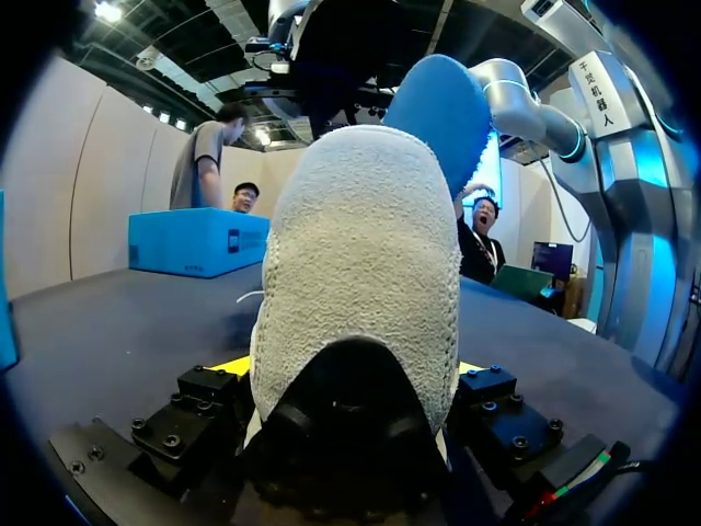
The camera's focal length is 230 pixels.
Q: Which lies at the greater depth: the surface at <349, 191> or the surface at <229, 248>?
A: the surface at <229, 248>
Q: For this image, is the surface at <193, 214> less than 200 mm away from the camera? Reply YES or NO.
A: NO
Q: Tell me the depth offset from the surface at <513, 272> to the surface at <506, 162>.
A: about 1137 mm
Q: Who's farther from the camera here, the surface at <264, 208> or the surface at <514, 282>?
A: the surface at <264, 208>
